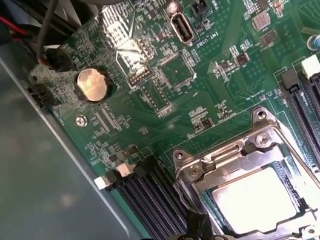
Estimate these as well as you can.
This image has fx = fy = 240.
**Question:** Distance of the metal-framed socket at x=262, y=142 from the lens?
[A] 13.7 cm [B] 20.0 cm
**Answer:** [A]

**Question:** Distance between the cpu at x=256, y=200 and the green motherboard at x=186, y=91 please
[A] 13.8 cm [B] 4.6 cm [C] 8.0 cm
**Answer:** [C]

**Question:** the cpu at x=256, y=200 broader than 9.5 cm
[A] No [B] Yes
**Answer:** [A]

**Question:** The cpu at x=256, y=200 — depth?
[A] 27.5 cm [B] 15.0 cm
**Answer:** [B]

